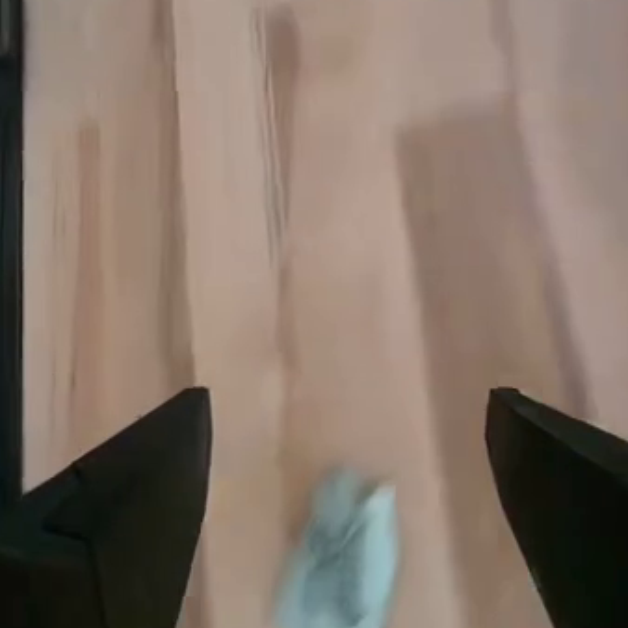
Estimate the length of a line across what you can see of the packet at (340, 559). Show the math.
Real size ≈ 3.4 cm
Edges: (292, 551), (395, 568)
Size in pixels = √((395 − 292)² + (568 − 551)²) = 104 px
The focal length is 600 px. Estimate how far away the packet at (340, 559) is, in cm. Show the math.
Depth = focal length × real size / size in pixels = 600 × 3.4 / 104 = 19.6 cm
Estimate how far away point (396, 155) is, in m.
0.20
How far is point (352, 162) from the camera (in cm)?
20.4
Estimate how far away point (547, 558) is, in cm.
8.6
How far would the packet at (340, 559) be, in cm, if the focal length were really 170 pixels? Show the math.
Depth = focal length × real size / size in pixels = 170 × 3.4 / 104 = 5.6 cm
